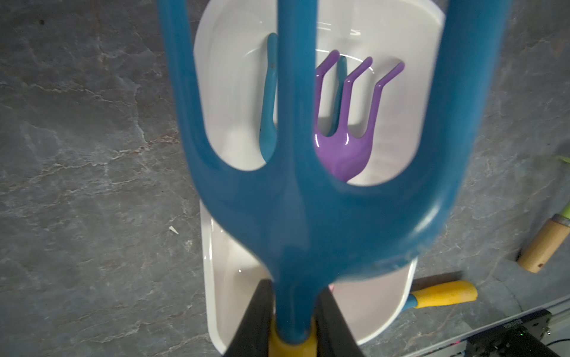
Input: how much deeper in the frame is the spot at pixel (523, 170) than the spot at pixel (239, 99)
(in cm) Answer in a sentence.
Output: Behind the spot at pixel (239, 99), at a greater camera distance, sits the spot at pixel (523, 170), by 10.7 cm.
Input: Between the spot at pixel (140, 88) and the spot at pixel (118, 250), which is nearer the lens? Answer in a sentence.
Output: Looking at the spot at pixel (118, 250) and the spot at pixel (140, 88), what sits nearer the lens is the spot at pixel (140, 88).
Input: Which sits closer to the camera, the spot at pixel (118, 53) or the spot at pixel (257, 329), in this frame? Answer in a sentence.
Output: Between the spot at pixel (118, 53) and the spot at pixel (257, 329), the lens is nearest to the spot at pixel (257, 329).
